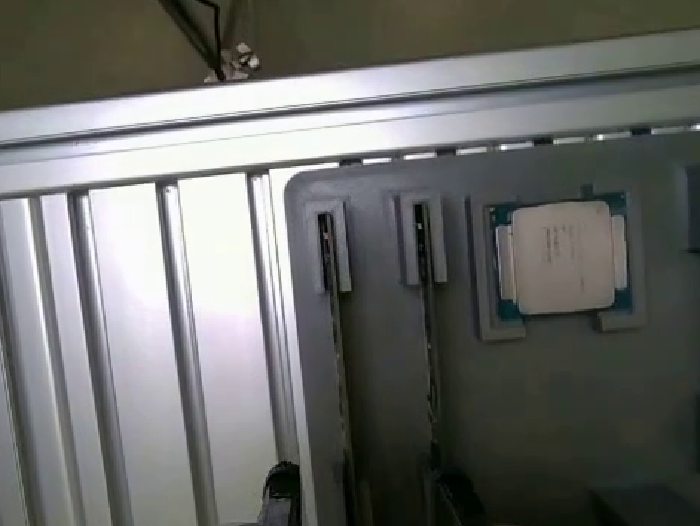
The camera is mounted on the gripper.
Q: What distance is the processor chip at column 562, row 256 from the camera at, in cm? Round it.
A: 23
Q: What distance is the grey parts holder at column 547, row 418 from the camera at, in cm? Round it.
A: 24
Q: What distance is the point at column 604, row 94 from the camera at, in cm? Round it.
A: 25
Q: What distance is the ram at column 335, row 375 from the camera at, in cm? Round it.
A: 24
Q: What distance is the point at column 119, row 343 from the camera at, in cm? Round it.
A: 25
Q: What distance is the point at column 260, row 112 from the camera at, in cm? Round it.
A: 25
